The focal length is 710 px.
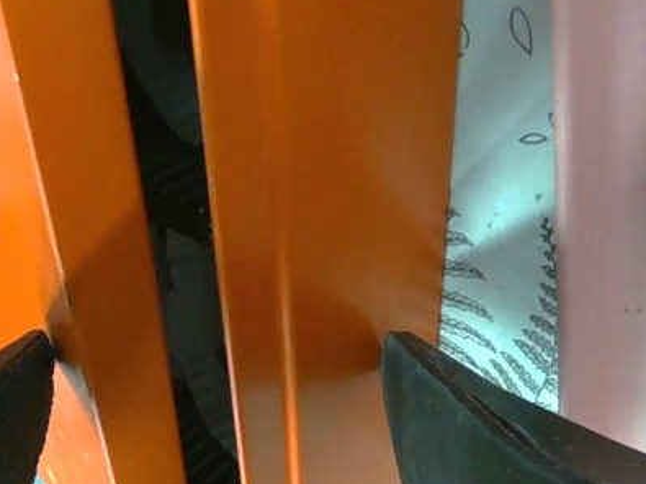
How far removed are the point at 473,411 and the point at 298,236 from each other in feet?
0.125

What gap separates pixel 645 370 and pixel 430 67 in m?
0.068

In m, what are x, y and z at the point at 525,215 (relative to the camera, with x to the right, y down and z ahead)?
(0.039, -0.005, 0.145)

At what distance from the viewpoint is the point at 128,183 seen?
11.0cm

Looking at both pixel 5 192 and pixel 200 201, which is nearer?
pixel 5 192

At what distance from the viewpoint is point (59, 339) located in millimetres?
124

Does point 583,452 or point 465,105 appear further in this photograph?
point 465,105

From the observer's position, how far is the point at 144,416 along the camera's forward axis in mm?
132

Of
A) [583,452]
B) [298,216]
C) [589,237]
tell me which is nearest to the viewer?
[583,452]

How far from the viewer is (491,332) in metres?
0.163

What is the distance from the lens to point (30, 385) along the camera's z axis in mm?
118

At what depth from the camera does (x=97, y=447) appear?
0.432ft

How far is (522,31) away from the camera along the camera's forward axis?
130mm

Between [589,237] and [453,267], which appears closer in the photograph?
[589,237]

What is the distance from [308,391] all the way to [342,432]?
20mm

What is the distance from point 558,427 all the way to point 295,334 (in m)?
0.046

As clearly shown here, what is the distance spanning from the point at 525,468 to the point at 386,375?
0.065 metres

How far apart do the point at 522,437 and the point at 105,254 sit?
67mm

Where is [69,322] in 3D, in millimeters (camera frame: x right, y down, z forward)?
(-43, 14, 115)

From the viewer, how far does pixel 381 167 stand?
0.128 metres

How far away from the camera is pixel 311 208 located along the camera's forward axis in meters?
0.116

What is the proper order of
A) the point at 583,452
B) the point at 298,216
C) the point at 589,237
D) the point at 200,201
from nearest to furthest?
the point at 583,452
the point at 298,216
the point at 589,237
the point at 200,201

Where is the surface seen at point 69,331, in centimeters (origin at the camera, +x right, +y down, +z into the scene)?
(-4.4, 1.5, 11.7)
